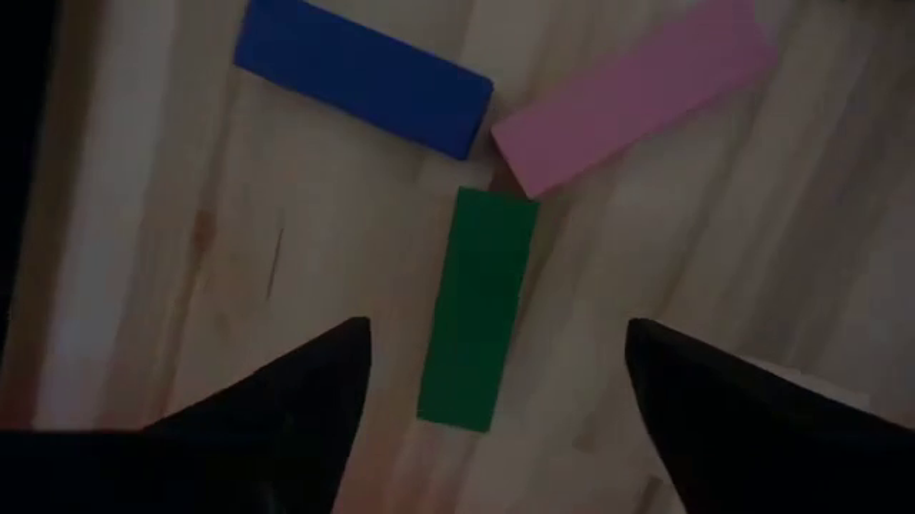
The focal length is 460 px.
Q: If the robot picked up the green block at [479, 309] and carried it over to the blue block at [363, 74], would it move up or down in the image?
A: up
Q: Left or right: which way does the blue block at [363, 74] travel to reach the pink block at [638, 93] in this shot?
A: right
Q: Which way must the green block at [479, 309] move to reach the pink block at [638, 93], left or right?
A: right
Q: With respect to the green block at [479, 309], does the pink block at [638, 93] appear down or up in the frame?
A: up
